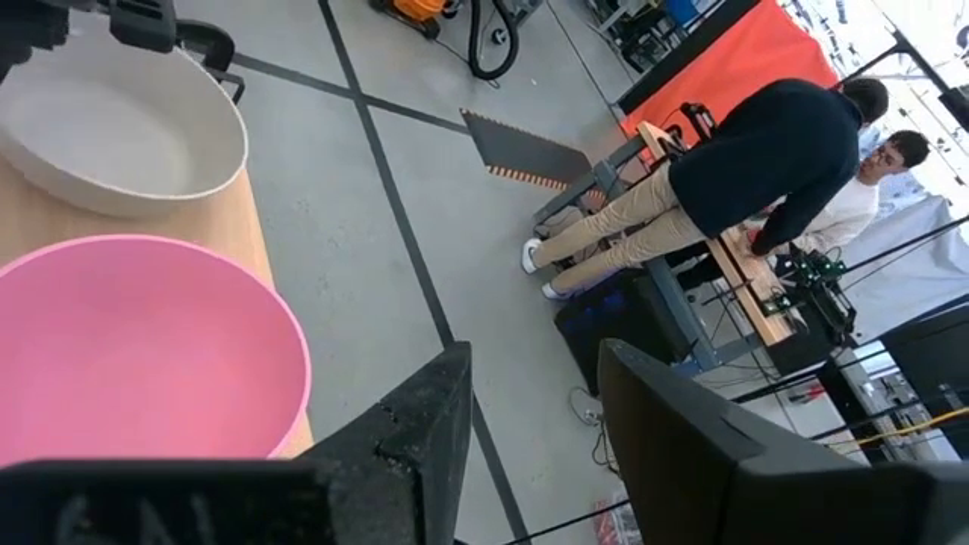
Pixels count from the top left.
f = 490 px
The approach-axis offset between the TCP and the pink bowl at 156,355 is 0.183 metres.
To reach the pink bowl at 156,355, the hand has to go left.
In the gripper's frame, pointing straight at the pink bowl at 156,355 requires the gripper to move down.
